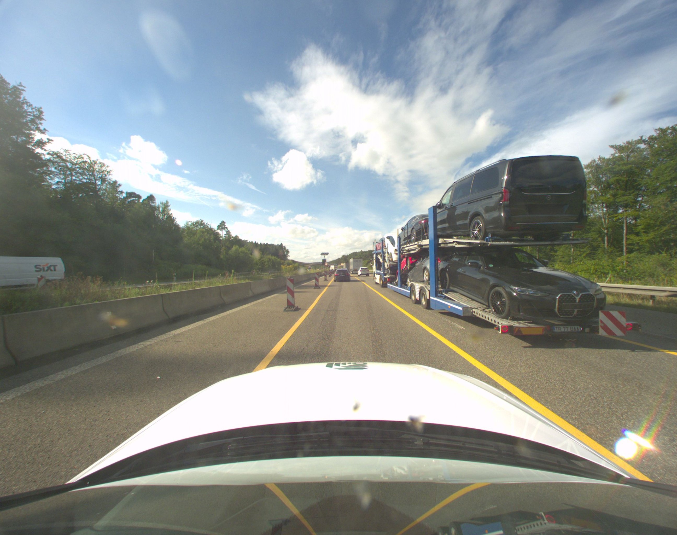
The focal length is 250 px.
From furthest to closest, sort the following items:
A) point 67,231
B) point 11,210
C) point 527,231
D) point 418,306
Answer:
point 67,231
point 11,210
point 418,306
point 527,231

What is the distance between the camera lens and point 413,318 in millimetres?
7664

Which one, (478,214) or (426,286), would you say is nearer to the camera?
(478,214)

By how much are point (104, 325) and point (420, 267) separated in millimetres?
10202

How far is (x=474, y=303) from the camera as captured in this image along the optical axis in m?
6.51

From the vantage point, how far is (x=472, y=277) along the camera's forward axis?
21.0 feet

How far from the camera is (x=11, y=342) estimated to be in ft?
13.7

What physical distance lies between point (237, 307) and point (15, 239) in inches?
1013

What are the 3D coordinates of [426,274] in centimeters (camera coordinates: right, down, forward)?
(334, 33, 1018)

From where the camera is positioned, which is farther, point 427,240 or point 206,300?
point 206,300

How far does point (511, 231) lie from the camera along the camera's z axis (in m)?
5.35

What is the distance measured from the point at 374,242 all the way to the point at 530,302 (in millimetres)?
19586

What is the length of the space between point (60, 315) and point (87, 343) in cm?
73

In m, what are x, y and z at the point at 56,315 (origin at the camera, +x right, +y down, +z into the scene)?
(-5.49, 0.94, 4.85)

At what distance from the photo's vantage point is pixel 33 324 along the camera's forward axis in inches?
177

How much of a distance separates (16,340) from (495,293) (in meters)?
8.92

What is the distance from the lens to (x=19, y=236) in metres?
21.0

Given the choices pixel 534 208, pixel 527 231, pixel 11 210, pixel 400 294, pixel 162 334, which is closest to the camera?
pixel 534 208

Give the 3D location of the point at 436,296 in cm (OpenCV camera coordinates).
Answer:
(298, 95, 806)

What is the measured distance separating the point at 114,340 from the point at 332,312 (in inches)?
222

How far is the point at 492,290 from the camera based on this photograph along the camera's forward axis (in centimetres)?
571

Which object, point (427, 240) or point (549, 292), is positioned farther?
point (427, 240)

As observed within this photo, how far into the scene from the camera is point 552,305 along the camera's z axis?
4.48 metres
